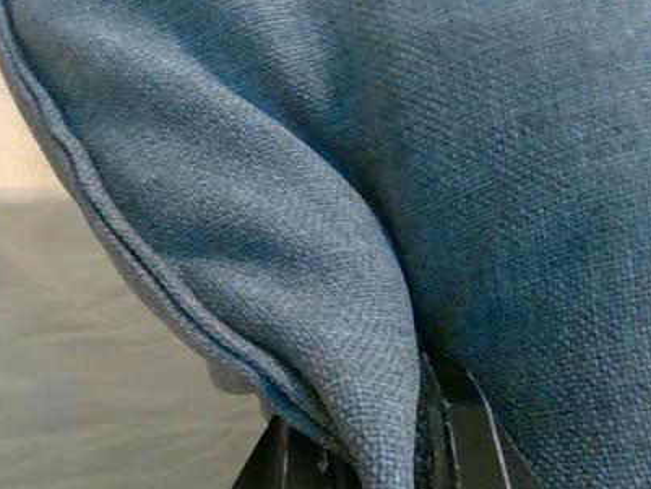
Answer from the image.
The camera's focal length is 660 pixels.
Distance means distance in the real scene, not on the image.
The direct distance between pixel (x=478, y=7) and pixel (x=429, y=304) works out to 0.043 m.
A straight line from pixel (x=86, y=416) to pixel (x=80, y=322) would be 0.053 m long.
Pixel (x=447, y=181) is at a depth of 0.094 m.
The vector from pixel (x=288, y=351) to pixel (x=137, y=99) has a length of 0.046 m.
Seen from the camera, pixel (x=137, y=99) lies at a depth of 0.097 m.
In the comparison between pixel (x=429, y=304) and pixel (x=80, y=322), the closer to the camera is pixel (x=429, y=304).
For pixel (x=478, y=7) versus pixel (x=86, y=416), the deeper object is pixel (x=86, y=416).
